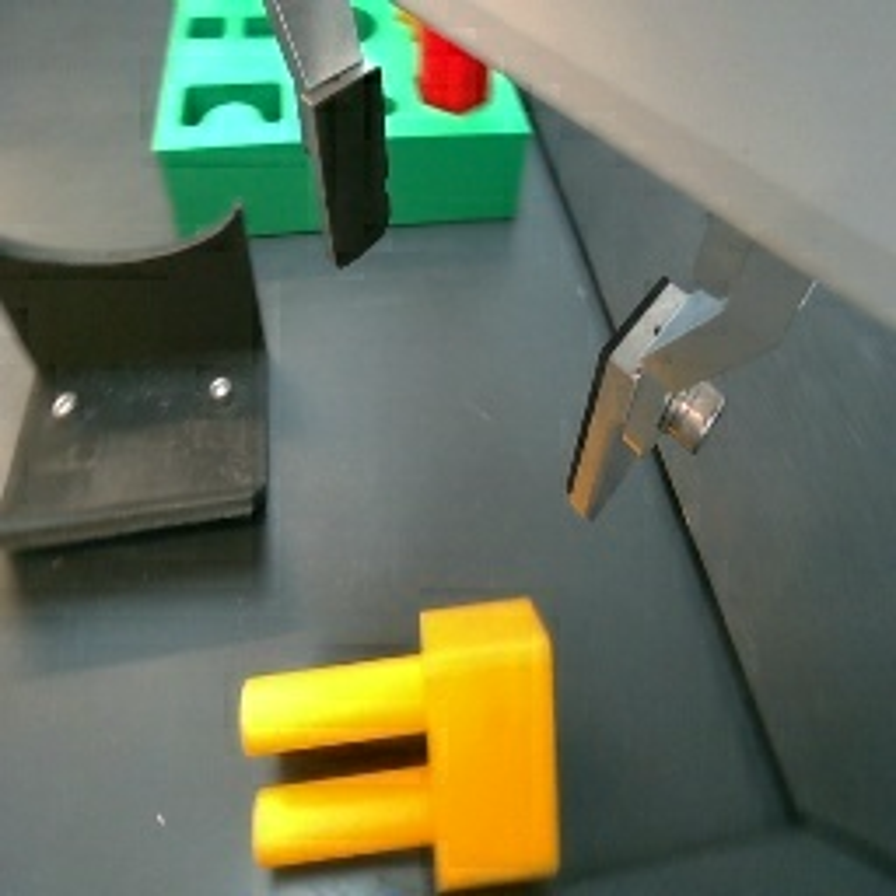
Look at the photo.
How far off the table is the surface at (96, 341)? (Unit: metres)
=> 0.022
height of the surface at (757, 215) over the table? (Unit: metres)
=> 0.193
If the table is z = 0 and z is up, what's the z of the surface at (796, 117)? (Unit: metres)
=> 0.202
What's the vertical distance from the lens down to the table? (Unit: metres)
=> 0.230
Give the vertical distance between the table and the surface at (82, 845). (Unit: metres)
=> 0.000
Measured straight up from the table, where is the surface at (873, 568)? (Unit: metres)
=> 0.053
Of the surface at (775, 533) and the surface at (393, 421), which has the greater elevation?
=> surface at (775, 533)
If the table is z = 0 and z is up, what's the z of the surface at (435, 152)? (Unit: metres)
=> 0.041
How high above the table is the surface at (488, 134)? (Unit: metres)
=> 0.048
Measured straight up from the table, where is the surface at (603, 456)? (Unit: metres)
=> 0.136
